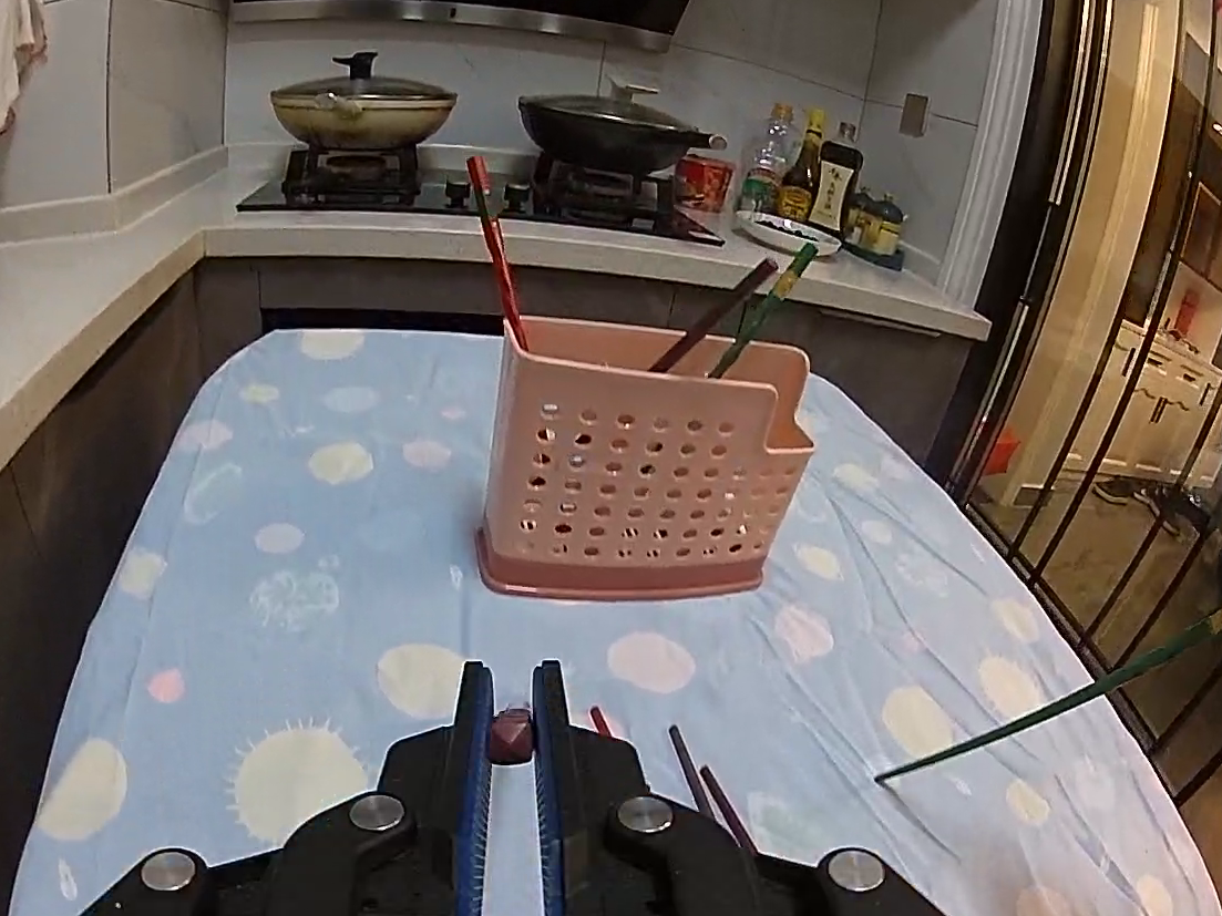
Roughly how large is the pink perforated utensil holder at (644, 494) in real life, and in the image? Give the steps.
Physical span: about 15.9 cm
Opposite edges: (633, 599), (665, 330)
Span in pixels = sqrt((665 - 633)^2 + (599 - 330)^2) = 271 px
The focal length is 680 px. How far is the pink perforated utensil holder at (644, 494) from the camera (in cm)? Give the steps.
Depth = focal length * physical span / span in pixels = 680 * 15.9 / 271 = 39.9 cm
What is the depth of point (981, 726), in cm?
33.5
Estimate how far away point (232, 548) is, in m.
0.387
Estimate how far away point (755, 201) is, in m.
1.262
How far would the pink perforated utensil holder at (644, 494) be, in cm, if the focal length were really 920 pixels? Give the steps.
Depth = focal length * physical span / span in pixels = 920 * 15.9 / 271 = 54.0 cm
